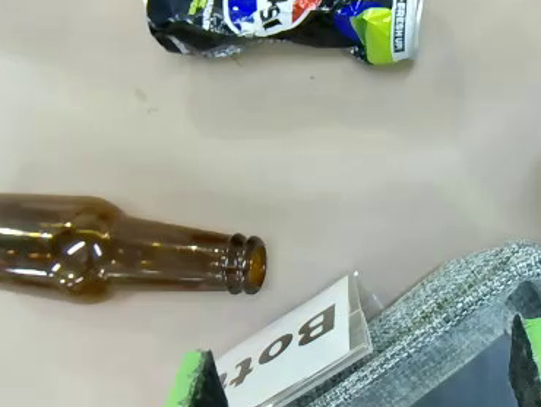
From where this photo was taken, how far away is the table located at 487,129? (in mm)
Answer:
Approx. 236 millimeters
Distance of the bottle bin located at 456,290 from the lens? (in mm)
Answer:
Approx. 175 millimeters
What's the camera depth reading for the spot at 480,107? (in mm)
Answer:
Approx. 238 millimeters
